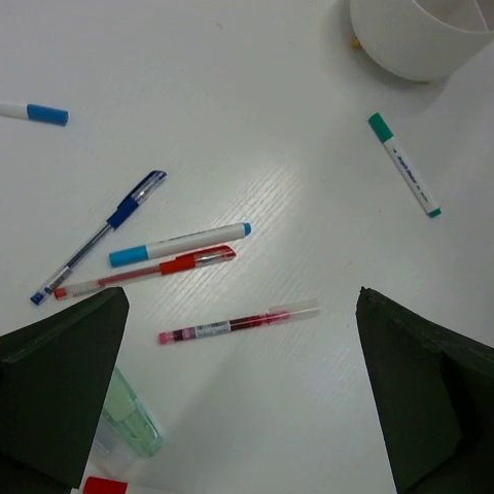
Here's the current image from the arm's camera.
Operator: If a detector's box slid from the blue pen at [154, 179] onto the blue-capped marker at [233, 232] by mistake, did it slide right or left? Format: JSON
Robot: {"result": "right"}
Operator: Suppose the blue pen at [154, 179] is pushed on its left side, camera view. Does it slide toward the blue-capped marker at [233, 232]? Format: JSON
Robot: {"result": "yes"}
